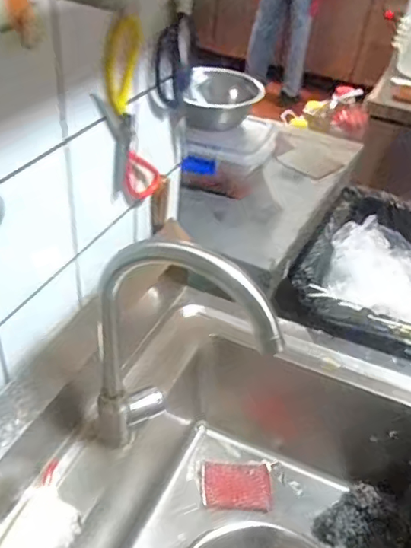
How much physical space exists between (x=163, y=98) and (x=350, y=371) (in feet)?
1.591

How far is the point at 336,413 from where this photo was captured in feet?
2.827

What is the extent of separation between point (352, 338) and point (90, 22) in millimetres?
592

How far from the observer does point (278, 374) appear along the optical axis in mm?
886

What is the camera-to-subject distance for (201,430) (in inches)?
37.36

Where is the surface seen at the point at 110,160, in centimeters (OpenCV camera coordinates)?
(-11.7, -13.8, 65.0)

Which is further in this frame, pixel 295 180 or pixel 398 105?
pixel 398 105

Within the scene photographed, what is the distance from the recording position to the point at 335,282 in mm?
1013

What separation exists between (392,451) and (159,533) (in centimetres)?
39.7

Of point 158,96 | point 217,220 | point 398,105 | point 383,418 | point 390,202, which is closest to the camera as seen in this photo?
point 158,96

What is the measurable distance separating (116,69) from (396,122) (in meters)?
1.524

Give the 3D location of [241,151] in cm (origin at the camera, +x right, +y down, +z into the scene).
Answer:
(7.4, -25.3, 111.3)

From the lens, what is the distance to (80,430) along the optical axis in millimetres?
656

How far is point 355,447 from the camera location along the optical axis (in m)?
0.863

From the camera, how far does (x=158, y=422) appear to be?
927 mm

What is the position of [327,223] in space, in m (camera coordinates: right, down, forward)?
(0.248, -0.101, 1.089)

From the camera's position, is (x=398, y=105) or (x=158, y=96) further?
(x=398, y=105)

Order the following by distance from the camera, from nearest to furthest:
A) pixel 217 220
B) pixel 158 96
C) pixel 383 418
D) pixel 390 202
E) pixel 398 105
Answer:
pixel 158 96, pixel 383 418, pixel 217 220, pixel 390 202, pixel 398 105

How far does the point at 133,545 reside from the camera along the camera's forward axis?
0.781m

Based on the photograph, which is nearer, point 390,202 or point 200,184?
point 200,184

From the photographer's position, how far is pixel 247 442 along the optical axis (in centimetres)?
93.9

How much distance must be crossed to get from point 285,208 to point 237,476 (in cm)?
51.6

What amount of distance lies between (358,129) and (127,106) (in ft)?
5.105
